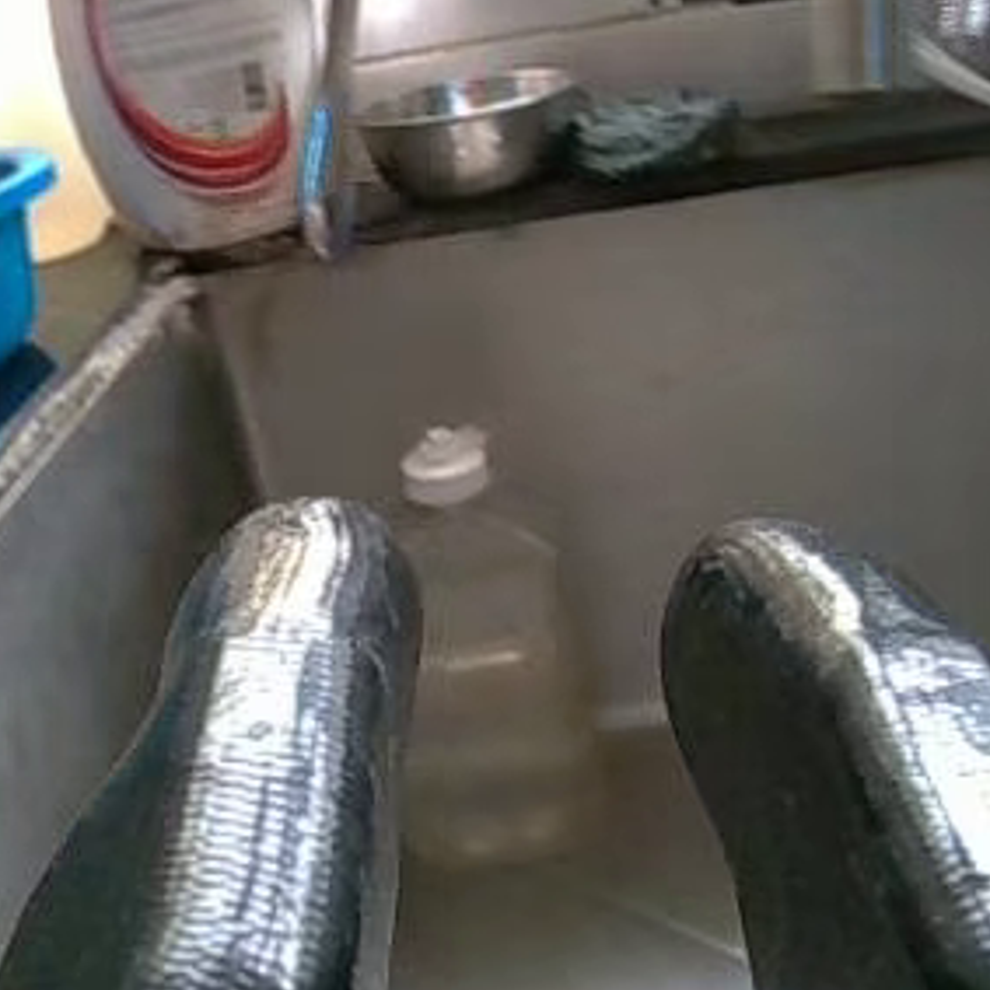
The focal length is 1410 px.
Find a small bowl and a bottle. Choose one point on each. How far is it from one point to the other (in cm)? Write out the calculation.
Small bowl: pixel (470, 138), depth ≈ 50.1 cm
Bottle: pixel (501, 760), depth ≈ 53.0 cm
Difference in the image plane ≈ 22.8 cm
Depth difference = 53.0 − 50.1 = 2.9 cm
Straight-line distance = √(difference in the image plane² + depth difference²) = √(22.8² + 2.9²) = 23.0 cm
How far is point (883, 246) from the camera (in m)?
0.50
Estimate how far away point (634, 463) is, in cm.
54.8
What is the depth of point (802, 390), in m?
0.53
